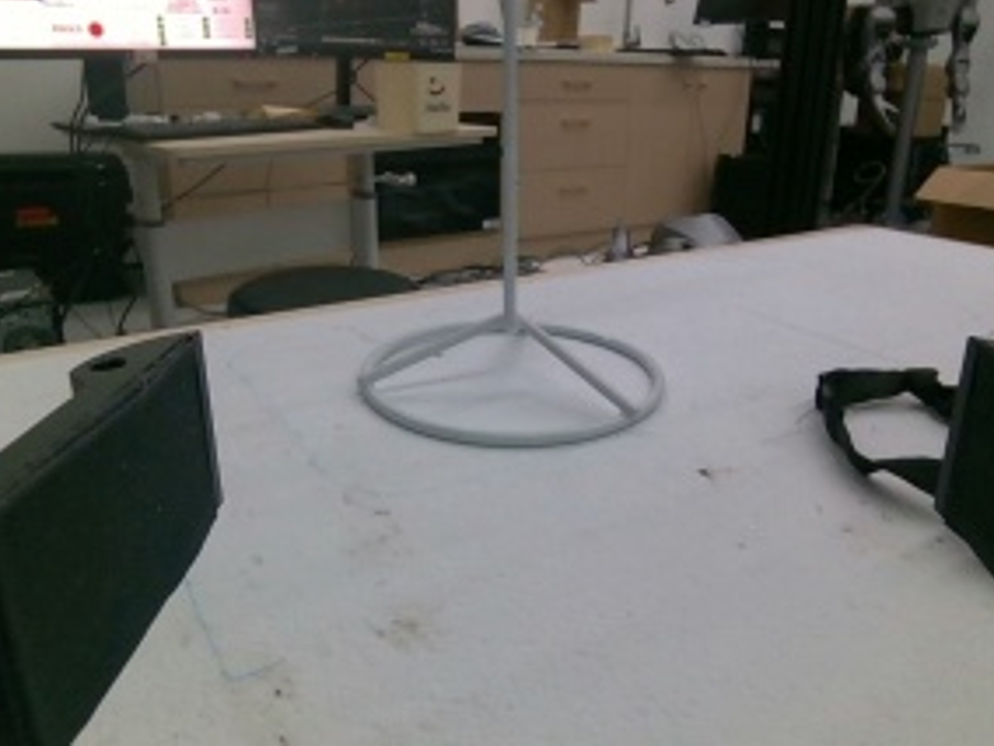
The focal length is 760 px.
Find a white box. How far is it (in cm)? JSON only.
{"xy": [414, 85], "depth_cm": 160.3}
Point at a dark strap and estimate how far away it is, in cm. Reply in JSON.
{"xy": [848, 387], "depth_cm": 31.8}
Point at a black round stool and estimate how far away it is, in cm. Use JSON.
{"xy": [292, 288], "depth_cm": 126.5}
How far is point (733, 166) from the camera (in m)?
3.314
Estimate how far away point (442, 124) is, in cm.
167.6
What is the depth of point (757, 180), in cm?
312.0
